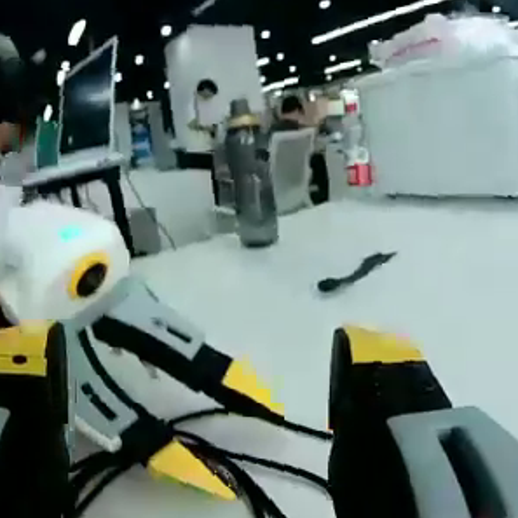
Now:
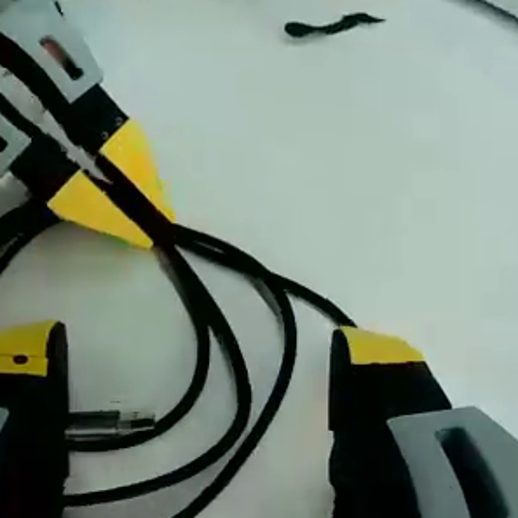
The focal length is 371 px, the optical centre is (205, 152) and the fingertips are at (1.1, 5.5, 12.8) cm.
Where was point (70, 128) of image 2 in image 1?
[189, 378]
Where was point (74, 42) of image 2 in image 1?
[175, 318]
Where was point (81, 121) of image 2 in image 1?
[199, 370]
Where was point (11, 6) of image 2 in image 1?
[124, 300]
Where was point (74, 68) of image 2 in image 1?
[183, 336]
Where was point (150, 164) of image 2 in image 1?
[262, 385]
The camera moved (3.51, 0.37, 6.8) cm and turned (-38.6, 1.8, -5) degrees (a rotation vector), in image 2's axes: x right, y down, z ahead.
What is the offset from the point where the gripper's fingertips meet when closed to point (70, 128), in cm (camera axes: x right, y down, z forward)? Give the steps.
Same point in image 1: (189, 378)
Lens distortion: large, but it has little effect on this depth
Without the rotation = (189, 378) rotated by (38.6, -1.8, 5) degrees = (173, 103)
Shift in x = 173 − 70 = 103 px
Pixels from centre = 173 − 205 = -32 px
Depth = (focal length × move right − pixels from centre × move ahead) ÷ shift = (371 × 3.51 − (-32) × 6.8) ÷ 103 = (1302.21 − (-217.6)) ÷ 103 = 1519.81 ÷ 103 = 14.8 cm
Right of the camera ≈ -5.7 cm
Down from the camera ≈ -1.0 cm
From the fingertips = (right, down, depth) − fingertips = (-5.7, -1.0, 14.8) − (1.1, 5.5, 12.8) = (-6.8, -6.5, 2.0) cm
Between the fingers? no
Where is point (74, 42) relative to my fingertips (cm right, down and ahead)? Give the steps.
Same point in image 1: (175, 318)
Lens distortion: too large to triangulate
Depth by eye ≈ 14.7 cm
Right of the camera ≈ -5.6 cm
Down from the camera ≈ -4.7 cm
From the fingertips = (right, down, depth) − fingertips = (-5.6, -4.7, 14.7) − (1.1, 5.5, 12.8) = (-6.7, -10.2, 1.9) cm
Between the fingers? no
